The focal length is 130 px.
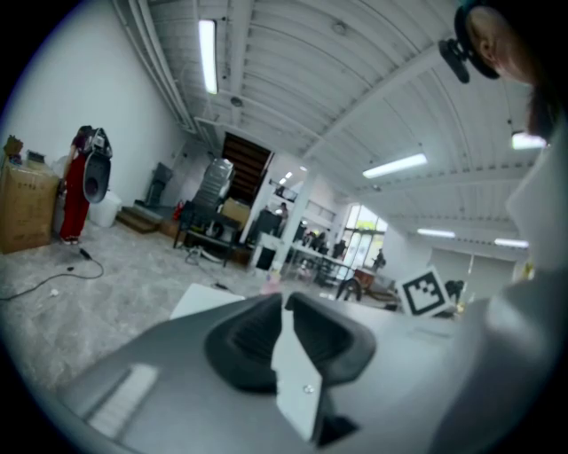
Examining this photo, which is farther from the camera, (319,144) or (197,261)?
(319,144)

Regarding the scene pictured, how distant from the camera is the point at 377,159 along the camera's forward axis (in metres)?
2.024

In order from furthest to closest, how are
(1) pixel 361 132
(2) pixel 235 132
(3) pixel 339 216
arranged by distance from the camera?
(3) pixel 339 216
(2) pixel 235 132
(1) pixel 361 132

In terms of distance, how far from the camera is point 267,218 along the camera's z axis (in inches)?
117.89

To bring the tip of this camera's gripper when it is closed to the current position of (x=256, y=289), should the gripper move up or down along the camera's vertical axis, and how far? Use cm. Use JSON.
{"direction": "down", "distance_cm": 85.9}

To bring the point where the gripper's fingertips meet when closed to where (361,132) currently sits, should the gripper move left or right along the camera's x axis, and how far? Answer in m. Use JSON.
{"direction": "right", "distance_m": 1.202}

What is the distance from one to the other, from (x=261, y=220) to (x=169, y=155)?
3027 millimetres

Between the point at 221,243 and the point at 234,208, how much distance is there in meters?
0.749

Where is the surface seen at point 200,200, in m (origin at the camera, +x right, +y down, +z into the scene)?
(-1.780, -0.565, 2.500)

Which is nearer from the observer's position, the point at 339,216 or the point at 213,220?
the point at 213,220

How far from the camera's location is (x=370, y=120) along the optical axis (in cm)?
138.8

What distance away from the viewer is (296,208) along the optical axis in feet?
9.450

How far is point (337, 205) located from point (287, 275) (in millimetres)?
4186

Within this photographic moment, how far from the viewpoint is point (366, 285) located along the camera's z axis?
3.839 meters

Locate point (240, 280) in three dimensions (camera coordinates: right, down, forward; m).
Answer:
(-0.672, 0.812, 1.906)

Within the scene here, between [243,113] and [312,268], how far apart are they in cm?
393.4

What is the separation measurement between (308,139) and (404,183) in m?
2.174

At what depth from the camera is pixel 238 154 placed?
318.5 cm

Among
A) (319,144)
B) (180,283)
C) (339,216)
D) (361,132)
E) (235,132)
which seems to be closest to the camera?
(180,283)

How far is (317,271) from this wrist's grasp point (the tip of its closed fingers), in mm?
3546

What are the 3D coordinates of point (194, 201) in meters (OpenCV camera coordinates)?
(-1.891, -0.546, 2.466)

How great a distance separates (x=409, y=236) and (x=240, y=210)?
6271 millimetres

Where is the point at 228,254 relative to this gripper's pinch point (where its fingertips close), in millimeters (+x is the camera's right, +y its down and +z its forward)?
(-954, 390, 2006)

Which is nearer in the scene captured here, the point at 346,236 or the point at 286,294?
the point at 286,294

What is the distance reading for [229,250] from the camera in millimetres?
2118

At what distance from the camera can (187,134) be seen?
2.843 m

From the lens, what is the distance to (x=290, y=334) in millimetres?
461
